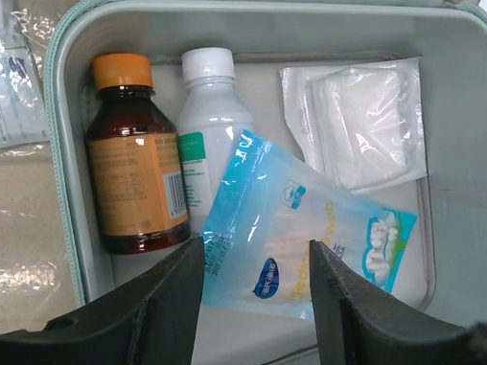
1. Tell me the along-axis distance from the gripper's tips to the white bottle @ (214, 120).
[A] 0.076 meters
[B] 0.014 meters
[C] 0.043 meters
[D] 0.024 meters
A
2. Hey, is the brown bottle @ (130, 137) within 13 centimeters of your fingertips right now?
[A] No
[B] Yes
B
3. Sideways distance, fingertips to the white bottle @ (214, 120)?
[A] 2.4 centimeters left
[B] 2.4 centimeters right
A
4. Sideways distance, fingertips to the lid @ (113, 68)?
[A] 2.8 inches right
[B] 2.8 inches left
B
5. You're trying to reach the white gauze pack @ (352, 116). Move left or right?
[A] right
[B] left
A
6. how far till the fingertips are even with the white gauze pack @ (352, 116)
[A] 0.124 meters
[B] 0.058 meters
A
